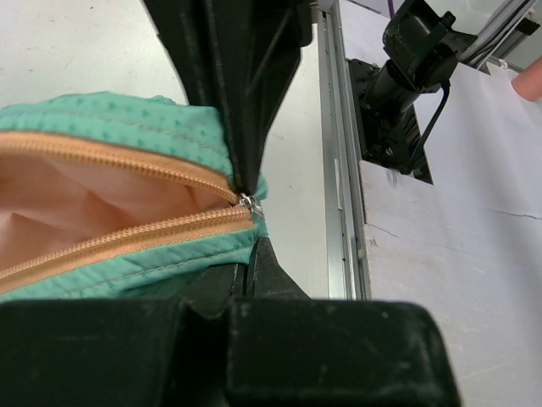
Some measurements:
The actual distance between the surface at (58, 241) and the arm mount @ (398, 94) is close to 41.9 cm.
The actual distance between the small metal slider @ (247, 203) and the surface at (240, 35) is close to 5.8 cm.
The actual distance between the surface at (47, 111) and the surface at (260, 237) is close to 8.5 cm.
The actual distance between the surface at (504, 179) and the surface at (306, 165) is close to 35.4 cm.
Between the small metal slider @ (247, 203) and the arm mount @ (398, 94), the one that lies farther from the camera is the arm mount.
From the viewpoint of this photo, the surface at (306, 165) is 37.9 cm away.
